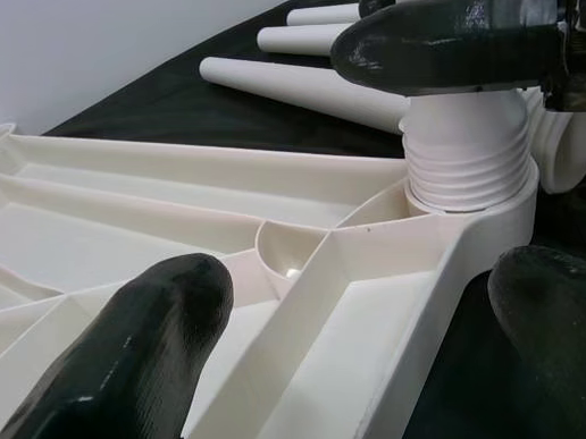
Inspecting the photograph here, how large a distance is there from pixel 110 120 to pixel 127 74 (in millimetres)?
59

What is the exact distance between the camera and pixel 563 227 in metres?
0.21

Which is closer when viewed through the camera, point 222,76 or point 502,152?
point 502,152

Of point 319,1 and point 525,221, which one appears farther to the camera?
point 319,1

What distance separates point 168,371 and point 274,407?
0.355 ft

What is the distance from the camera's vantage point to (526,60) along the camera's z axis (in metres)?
0.13

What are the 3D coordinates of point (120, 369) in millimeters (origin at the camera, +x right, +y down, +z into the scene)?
(-23, 20, 62)

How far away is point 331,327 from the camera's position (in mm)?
190

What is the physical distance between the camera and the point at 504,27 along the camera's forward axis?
0.401ft

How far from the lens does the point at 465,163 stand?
171 millimetres

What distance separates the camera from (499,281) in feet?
0.32

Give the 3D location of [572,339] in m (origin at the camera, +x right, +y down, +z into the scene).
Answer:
(0.046, 0.020, 0.072)

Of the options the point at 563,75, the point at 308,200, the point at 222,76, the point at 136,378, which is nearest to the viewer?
the point at 136,378

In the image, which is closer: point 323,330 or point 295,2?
point 323,330

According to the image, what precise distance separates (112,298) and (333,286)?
127 millimetres

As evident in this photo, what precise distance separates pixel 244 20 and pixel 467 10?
1.840ft

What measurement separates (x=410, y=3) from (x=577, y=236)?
0.461 ft

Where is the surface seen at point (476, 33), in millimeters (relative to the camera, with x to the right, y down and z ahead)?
(50, -51, 124)

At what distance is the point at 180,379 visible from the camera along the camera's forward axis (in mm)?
77

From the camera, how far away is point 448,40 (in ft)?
0.41

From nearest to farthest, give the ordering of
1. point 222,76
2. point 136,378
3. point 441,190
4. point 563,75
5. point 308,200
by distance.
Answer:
point 136,378 < point 563,75 < point 441,190 < point 308,200 < point 222,76

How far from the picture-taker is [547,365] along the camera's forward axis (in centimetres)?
8.1

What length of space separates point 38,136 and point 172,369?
492 millimetres
